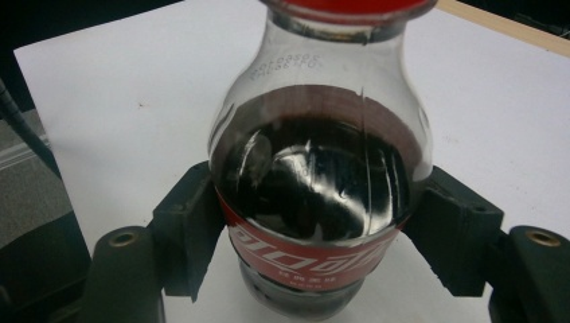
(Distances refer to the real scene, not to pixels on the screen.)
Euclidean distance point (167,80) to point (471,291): 31.8 cm.
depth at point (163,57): 34.1 cm.
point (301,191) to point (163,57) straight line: 33.4 cm.
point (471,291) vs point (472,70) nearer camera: Point (471,291).
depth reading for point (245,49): 35.0 cm.
